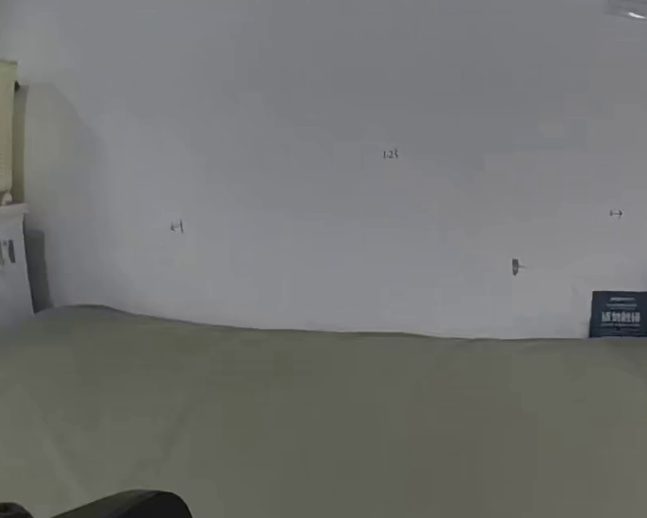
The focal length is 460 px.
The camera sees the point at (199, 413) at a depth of 0.8 meters.
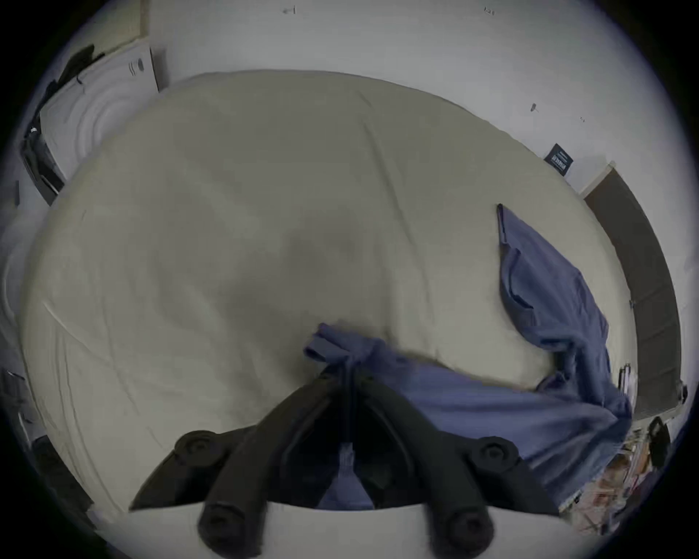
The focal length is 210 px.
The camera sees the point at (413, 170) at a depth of 0.2 meters.
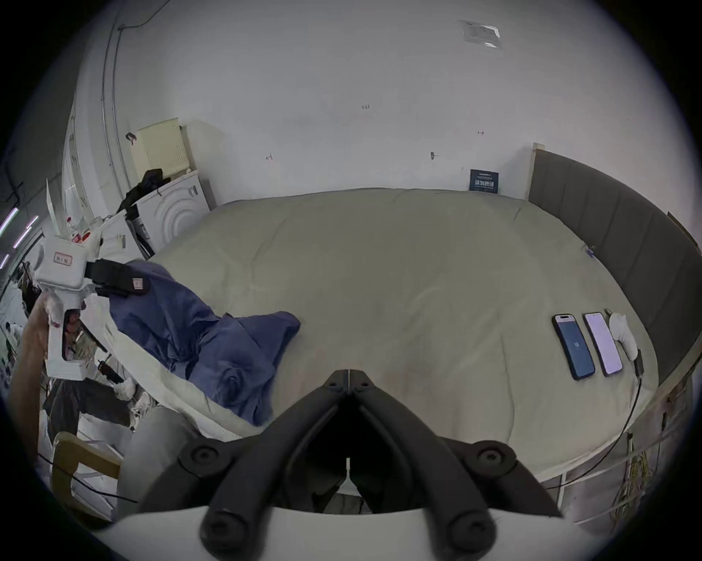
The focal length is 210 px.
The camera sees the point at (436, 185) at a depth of 1.0 meters.
